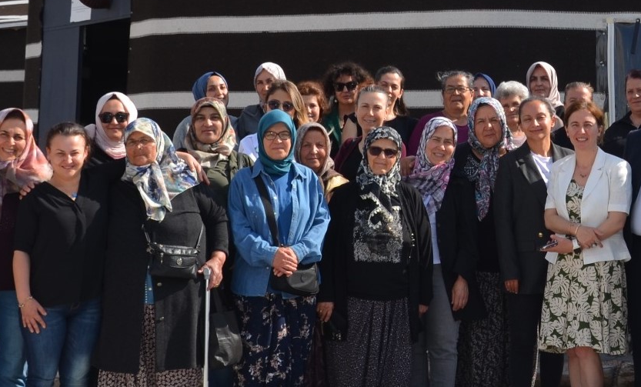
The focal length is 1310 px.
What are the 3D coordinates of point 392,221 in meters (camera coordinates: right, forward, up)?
(0.36, 6.66, -0.14)

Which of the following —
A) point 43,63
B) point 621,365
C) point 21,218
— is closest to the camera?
point 21,218

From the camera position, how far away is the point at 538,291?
674 centimetres

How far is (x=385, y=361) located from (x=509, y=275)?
0.78 metres

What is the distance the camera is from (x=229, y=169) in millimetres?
6820

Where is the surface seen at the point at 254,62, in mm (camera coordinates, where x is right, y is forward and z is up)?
(-517, 10509, 1038)

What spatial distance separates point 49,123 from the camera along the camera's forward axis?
502 inches

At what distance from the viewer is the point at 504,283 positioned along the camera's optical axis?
22.5 ft

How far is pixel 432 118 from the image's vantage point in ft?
23.1

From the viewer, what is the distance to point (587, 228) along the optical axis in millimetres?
6465

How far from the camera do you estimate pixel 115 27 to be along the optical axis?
13114 millimetres

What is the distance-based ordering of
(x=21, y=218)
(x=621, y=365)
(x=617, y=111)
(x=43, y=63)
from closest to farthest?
(x=21, y=218), (x=621, y=365), (x=617, y=111), (x=43, y=63)

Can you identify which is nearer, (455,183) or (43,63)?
(455,183)

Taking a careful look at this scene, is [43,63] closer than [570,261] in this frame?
No

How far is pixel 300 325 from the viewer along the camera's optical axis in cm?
666

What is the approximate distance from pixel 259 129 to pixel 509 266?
147 cm

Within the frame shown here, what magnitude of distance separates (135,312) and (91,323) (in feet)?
0.83

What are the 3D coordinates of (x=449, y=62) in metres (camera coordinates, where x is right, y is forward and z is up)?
(0.98, 9.87, 0.99)

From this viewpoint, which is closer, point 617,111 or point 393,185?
point 393,185

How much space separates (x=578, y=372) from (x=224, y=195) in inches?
79.6

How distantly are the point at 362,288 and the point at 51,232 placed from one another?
1528mm

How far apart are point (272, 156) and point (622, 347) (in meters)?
2.00

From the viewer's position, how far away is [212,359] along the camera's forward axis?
21.4ft
